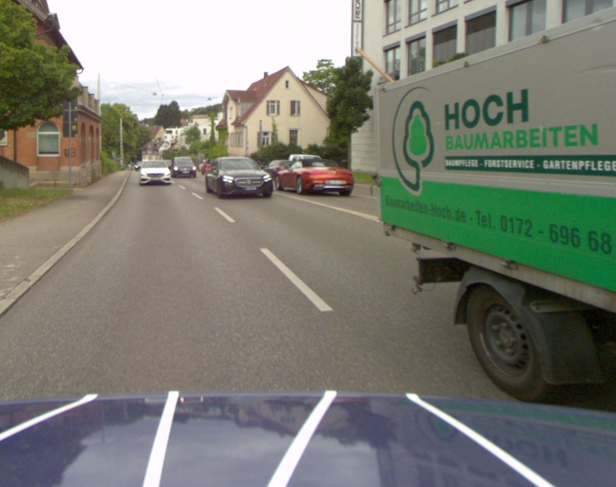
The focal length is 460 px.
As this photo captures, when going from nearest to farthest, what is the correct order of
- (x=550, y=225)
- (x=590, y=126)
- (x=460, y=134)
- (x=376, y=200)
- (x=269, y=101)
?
(x=590, y=126), (x=550, y=225), (x=460, y=134), (x=376, y=200), (x=269, y=101)

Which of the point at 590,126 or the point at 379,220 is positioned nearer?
the point at 590,126

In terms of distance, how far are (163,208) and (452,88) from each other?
12.1m

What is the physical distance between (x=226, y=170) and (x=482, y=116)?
15214 mm

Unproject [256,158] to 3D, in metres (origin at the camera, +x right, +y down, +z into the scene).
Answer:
(-5.96, -9.37, 52.27)

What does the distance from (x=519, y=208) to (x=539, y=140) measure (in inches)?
16.9

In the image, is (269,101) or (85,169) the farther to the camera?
(269,101)

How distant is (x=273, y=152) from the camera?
52850 mm

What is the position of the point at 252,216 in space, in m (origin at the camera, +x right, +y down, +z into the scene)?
(-1.50, -0.66, 12.23)

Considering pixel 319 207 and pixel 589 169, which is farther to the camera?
pixel 319 207

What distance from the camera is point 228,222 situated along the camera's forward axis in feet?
36.4

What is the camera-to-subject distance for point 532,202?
3.01 meters

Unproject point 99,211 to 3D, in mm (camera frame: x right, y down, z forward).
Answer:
(-6133, -810, 12762)

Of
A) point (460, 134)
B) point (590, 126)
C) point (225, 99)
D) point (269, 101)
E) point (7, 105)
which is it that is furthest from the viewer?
point (225, 99)

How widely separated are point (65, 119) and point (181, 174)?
19.4m

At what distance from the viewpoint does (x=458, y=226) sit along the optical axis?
3.40m

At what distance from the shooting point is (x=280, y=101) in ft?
181

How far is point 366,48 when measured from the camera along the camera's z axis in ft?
116

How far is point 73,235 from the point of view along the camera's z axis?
901cm

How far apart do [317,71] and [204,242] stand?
2578 inches

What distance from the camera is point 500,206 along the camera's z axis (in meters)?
3.08

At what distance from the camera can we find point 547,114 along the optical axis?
2762mm

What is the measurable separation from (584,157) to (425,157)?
3.82 feet
